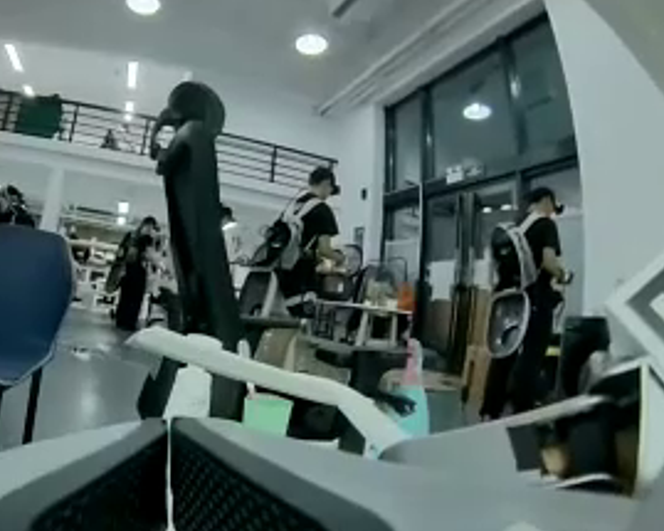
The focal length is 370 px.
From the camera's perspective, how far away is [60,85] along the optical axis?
4477 millimetres

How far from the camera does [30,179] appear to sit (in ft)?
13.83

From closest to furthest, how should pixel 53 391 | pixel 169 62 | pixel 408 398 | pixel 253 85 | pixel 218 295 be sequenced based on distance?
pixel 408 398 → pixel 218 295 → pixel 53 391 → pixel 169 62 → pixel 253 85

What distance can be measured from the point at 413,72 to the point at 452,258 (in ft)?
9.38

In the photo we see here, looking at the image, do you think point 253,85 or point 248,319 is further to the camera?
point 253,85

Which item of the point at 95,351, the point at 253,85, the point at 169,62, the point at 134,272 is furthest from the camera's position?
the point at 253,85

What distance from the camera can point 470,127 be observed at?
5474mm

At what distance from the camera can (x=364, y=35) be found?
566.4 centimetres

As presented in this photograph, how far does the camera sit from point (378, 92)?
645.5 centimetres

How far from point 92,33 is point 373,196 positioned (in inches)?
214.09

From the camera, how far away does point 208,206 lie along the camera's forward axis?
0.60 metres

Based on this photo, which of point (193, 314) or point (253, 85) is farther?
point (253, 85)

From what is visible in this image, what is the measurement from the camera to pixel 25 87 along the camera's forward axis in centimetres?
419.3

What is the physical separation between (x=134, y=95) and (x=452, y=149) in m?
5.09

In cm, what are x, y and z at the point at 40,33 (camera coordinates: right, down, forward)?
(-417.9, -372.6, 390.2)

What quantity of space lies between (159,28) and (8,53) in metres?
2.54

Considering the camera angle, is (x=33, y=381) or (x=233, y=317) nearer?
(x=233, y=317)

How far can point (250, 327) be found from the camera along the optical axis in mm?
1132

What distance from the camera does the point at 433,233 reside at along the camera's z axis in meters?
5.94

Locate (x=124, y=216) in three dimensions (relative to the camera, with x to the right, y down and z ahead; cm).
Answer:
(-320.7, -78.0, 521.7)

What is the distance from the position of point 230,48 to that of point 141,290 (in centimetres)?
426.5

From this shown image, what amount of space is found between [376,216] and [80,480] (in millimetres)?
6752

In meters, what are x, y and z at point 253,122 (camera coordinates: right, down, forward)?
(-1.283, -2.563, 6.340)
